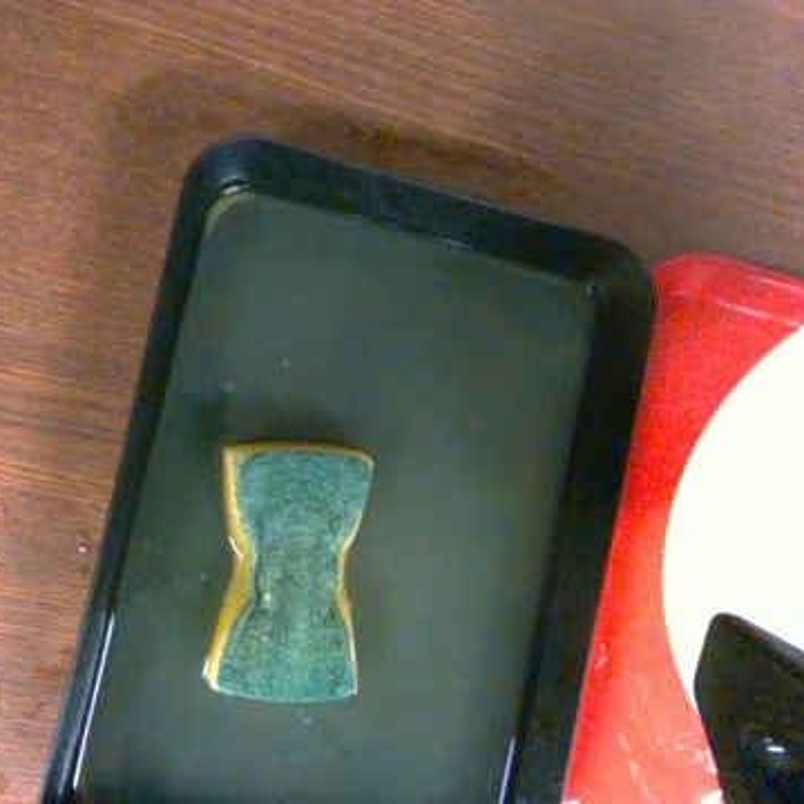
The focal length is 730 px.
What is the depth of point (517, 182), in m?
0.324
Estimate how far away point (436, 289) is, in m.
0.310
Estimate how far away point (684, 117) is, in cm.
34.2
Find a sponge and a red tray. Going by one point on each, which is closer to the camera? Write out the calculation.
Sponge: at (295, 483), depth ≈ 27.0 cm
Red tray: at (733, 304), depth ≈ 33.7 cm
Comparison: 27.0 < 33.7
Closer: sponge
